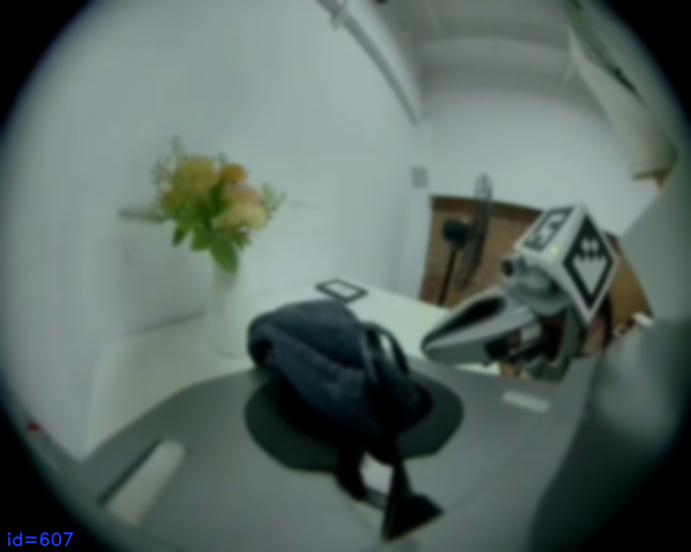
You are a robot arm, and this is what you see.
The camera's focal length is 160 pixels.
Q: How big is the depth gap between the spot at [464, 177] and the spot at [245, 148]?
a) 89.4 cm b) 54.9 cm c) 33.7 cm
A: a
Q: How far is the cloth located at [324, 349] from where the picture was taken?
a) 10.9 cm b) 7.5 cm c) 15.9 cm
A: b
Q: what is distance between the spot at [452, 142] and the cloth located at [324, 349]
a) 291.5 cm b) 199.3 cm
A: b
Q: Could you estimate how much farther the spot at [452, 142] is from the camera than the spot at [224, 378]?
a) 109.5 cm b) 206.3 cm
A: a
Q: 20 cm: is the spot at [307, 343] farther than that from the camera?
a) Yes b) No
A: b
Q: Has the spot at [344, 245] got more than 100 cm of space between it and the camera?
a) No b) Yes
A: a
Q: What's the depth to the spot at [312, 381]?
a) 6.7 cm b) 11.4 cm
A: a
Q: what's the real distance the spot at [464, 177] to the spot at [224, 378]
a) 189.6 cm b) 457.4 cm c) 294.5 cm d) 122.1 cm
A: a
